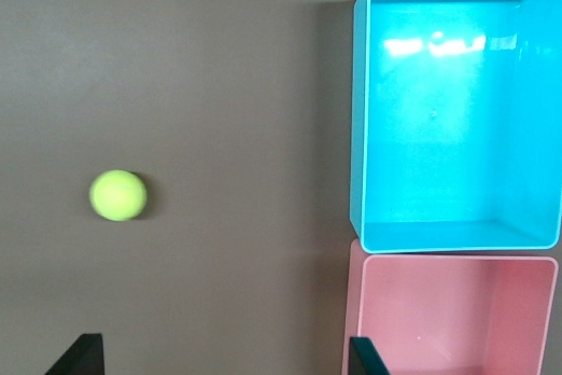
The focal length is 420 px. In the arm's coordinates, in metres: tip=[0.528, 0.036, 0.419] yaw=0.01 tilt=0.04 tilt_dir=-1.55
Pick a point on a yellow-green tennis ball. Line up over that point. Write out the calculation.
Yellow-green tennis ball: at (117, 191)
Where the gripper would land: (246, 188)
Gap right in the picture ≈ -0.163 m
Gap up in the picture ≈ 0.006 m
Picture right, in the arm's axes = (cos(yaw), sin(yaw)) = (cos(0.01), sin(0.01)) = (1.000, 0.010)
Picture up, in the arm's axes = (-sin(yaw), cos(yaw)) = (-0.010, 1.000)
Move = gap right · picture right + gap up · picture up = -0.163 · (1.000, 0.010) + 0.006 · (-0.010, 1.000) = (-0.163, 0.004) m
Goal = tip + move = (0.528, 0.036) + (-0.163, 0.004) = (0.365, 0.040) m
Distance to move = √((-0.163)² + 0.004²) = 0.163 m
Lined up before moving (within 0.02 m)? 0.163 ≥ 0.02, so no
